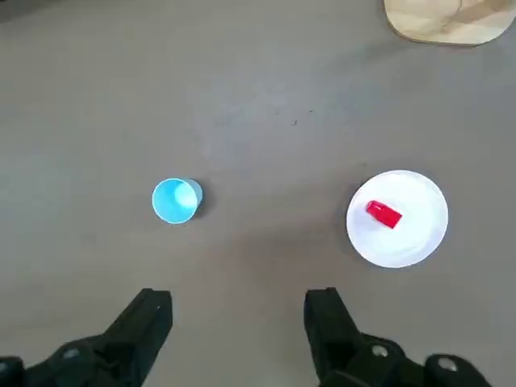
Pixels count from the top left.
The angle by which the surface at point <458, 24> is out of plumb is 84 degrees.
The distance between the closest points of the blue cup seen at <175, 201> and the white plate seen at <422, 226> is 0.266 m.
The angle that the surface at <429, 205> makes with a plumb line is 86 degrees.
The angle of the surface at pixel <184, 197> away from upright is 88 degrees.
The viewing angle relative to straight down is 10 degrees.
